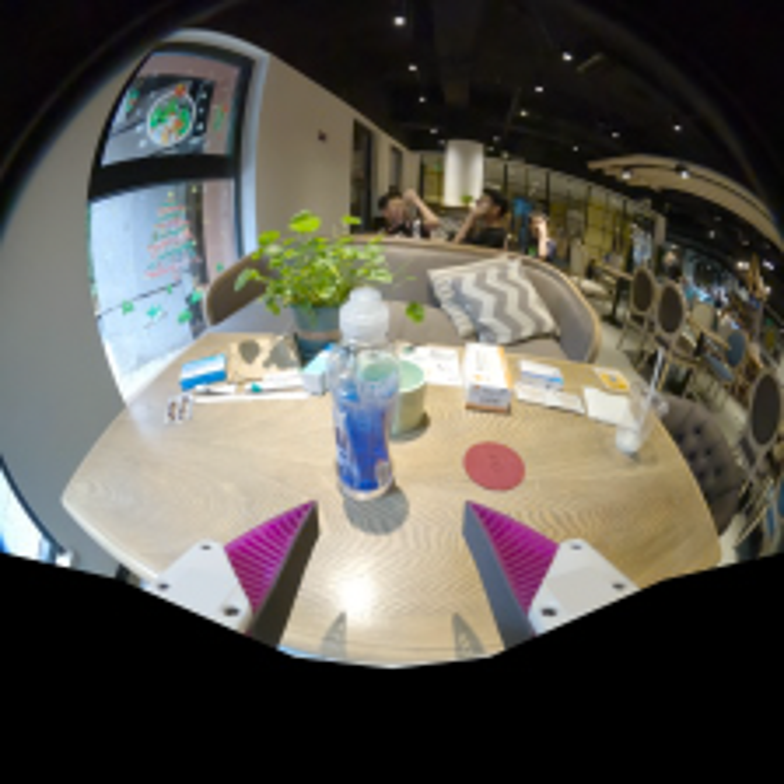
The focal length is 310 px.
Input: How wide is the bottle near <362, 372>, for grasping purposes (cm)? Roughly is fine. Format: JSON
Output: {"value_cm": 6}
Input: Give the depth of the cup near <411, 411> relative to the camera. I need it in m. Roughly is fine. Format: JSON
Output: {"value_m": 0.44}
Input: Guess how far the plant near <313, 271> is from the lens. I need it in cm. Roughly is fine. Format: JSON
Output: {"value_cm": 54}
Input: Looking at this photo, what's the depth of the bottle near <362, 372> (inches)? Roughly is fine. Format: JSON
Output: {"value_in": 10}
